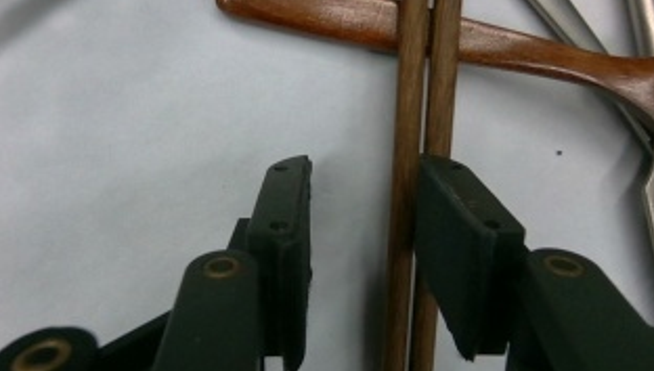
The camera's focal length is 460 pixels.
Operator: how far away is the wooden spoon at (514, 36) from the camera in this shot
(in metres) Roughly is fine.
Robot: approx. 0.11 metres
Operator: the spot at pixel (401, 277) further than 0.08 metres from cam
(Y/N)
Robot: Y
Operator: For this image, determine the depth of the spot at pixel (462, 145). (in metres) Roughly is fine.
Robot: approx. 0.13 metres
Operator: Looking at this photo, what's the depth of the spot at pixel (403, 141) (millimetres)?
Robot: approx. 99 millimetres
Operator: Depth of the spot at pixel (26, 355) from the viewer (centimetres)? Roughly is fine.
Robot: approx. 6 centimetres
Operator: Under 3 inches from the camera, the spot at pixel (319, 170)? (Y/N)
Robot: N
